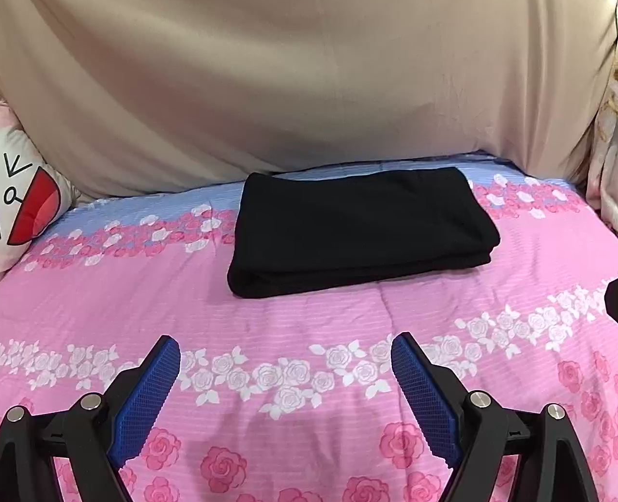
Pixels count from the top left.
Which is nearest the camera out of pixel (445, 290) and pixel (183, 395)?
Pixel (183, 395)
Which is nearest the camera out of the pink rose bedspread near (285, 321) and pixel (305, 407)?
Pixel (305, 407)
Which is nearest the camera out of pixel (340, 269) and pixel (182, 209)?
Pixel (340, 269)
